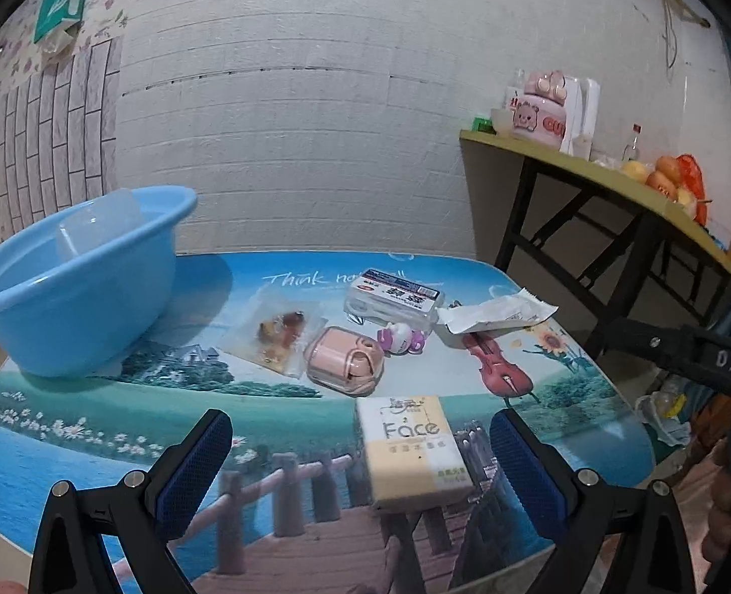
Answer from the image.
the spot at pixel <416, 115> depth from viewpoint - 26 in
the spot at pixel <533, 538> depth value - 4 in
the spot at pixel <329, 69> or the spot at pixel <554, 302> in front - The spot at pixel <329, 69>
more remote of the spot at pixel <549, 308> and the spot at pixel <552, 468> - The spot at pixel <549, 308>
Distance (the spot at pixel <552, 468>, the spot at pixel <549, 308>) - 12 in
